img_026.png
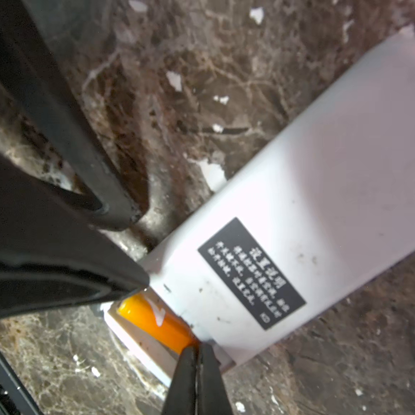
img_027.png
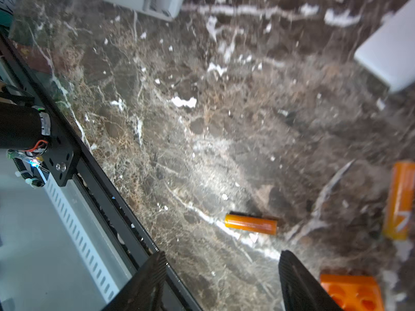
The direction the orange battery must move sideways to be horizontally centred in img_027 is left.
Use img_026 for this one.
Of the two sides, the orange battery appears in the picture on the left.
